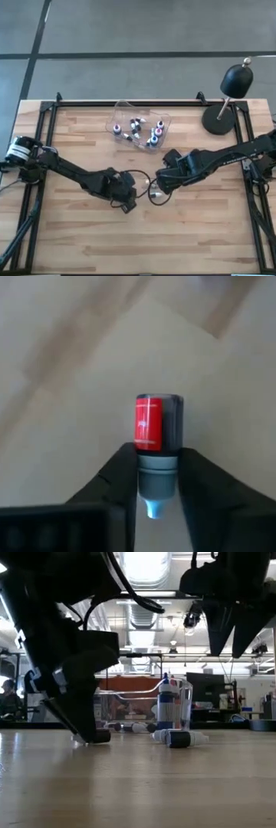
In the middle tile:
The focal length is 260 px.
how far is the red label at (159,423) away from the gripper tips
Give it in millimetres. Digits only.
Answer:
22
